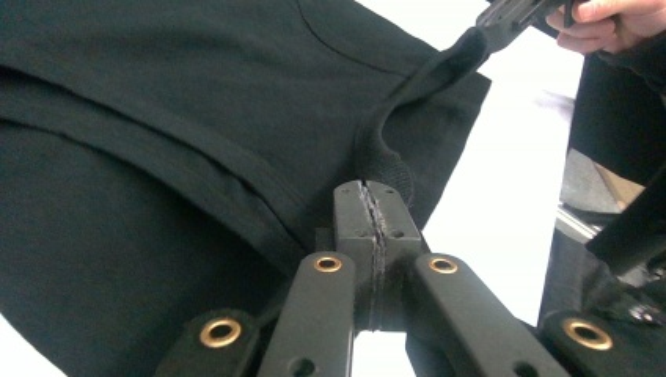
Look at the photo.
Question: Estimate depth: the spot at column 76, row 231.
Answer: 15.0 cm or so.

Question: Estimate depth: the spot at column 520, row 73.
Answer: 37.8 cm or so.

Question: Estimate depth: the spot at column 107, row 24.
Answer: 23.1 cm or so.

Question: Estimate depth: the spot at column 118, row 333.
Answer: 13.3 cm or so.

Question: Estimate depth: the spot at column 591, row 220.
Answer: 133.7 cm or so.

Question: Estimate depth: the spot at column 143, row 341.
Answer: 13.4 cm or so.

